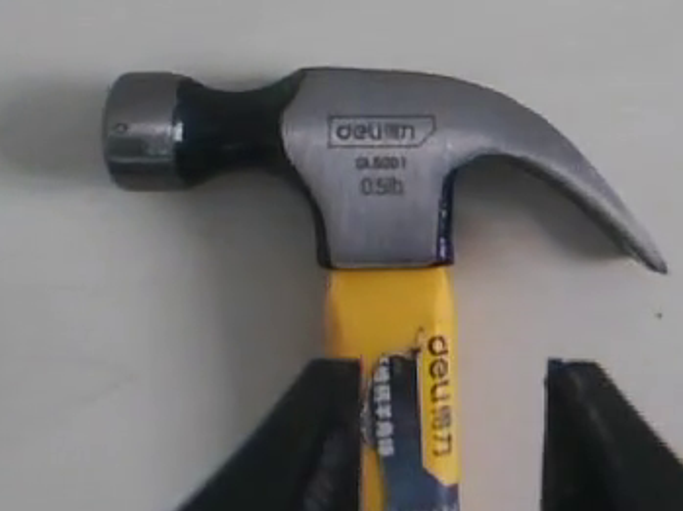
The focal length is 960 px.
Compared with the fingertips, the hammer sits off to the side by 16 mm to the left.
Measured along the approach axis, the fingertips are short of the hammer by 72 mm.
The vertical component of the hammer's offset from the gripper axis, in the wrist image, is 13 mm up.
